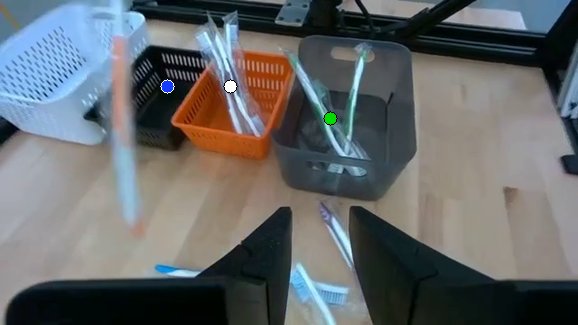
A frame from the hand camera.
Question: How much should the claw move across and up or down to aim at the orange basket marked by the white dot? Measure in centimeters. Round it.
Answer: Left by 9 cm, then up by 2 cm

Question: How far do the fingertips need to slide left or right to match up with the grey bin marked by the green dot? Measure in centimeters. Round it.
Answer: Right by 3 cm

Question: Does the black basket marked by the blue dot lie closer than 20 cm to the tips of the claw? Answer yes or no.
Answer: No

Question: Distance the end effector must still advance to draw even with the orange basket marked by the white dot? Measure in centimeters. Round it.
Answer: About 28 cm

